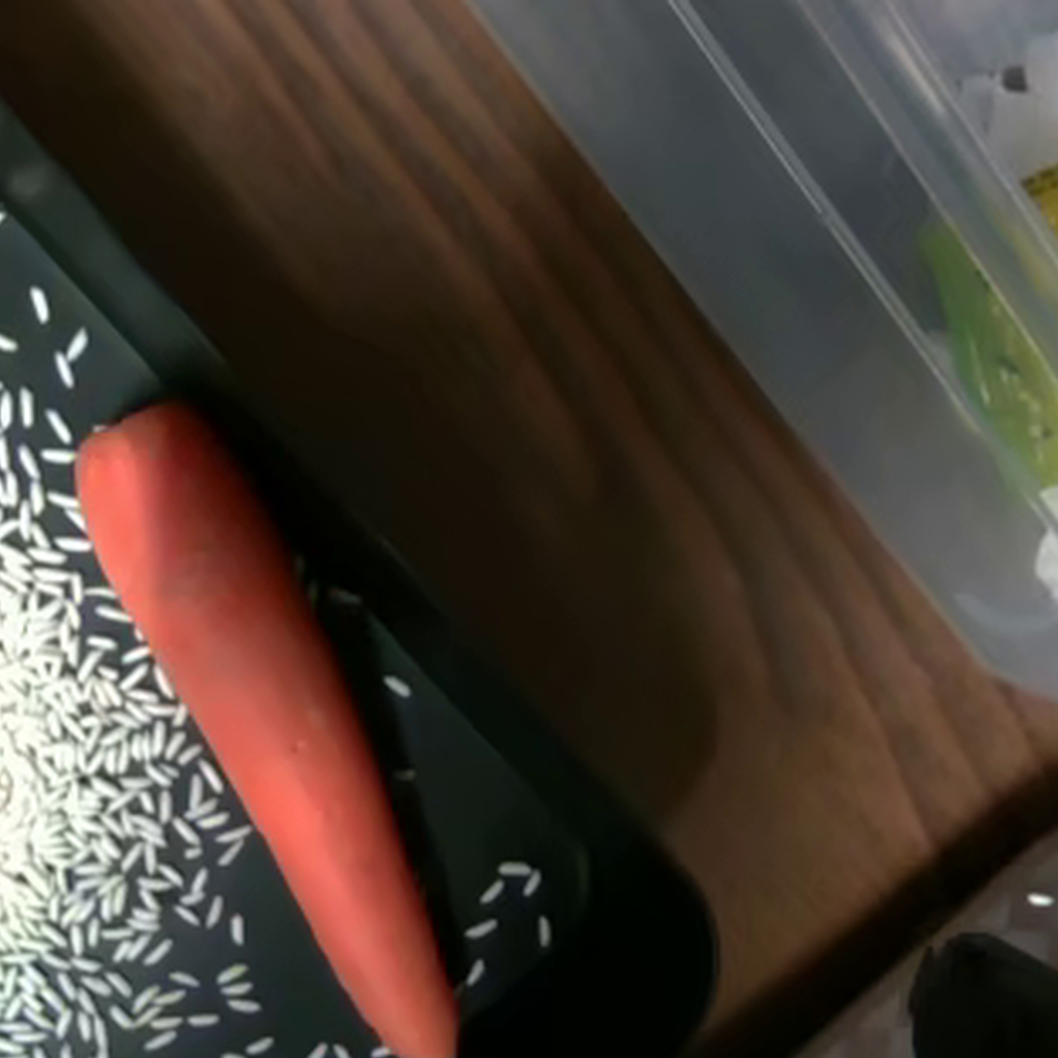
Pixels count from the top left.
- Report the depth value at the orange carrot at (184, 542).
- 182 mm
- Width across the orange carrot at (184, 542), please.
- 25 mm
